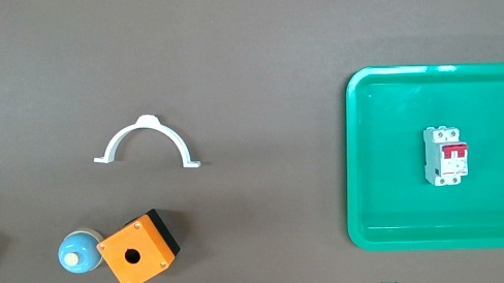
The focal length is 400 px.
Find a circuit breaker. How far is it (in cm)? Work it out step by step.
Position in the image: (445, 167)
Edges: (445, 127), (445, 185)
Span in pixels = 185 - 127 = 58 px
Real span ≈ 7.9 cm
Distance from the camera = focal length * real span / span in pixels = 400 * 7.9 / 58 = 54.5 cm
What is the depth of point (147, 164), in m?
0.593
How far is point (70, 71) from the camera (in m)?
0.577
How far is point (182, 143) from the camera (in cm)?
57.4
